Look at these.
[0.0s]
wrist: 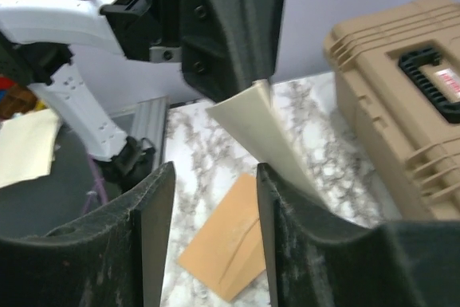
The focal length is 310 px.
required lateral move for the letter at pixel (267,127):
right
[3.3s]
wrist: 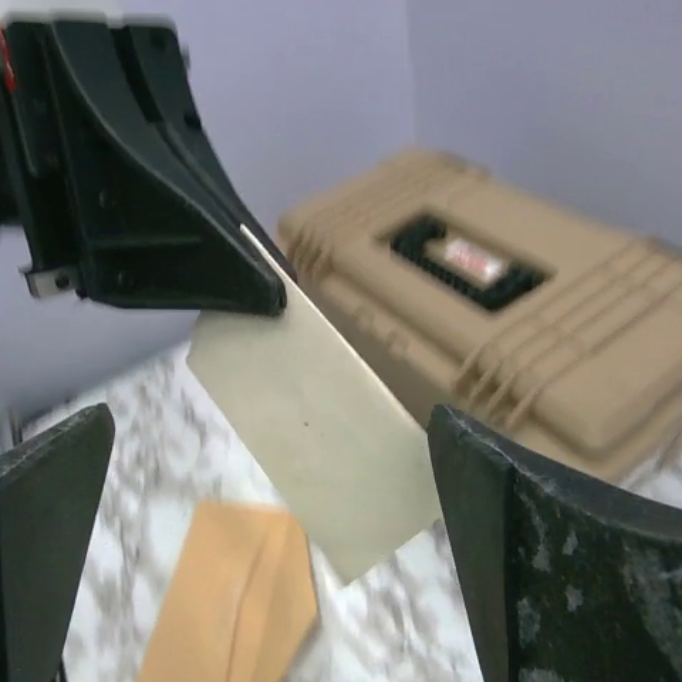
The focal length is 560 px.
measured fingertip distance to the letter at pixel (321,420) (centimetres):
4
